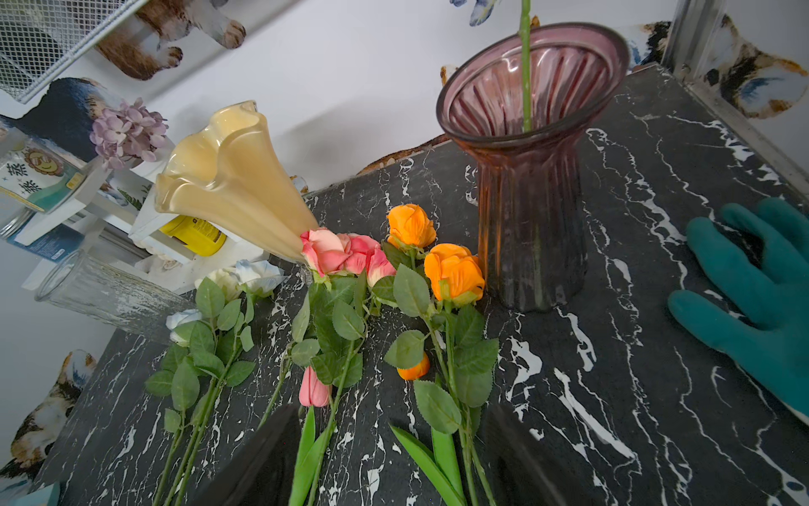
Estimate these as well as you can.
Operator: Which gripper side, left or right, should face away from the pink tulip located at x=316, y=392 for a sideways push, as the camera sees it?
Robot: right
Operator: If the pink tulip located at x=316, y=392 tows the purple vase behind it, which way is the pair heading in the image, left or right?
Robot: left
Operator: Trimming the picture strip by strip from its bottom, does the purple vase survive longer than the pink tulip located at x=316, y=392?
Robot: yes
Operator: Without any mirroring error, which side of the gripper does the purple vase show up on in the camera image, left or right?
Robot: right
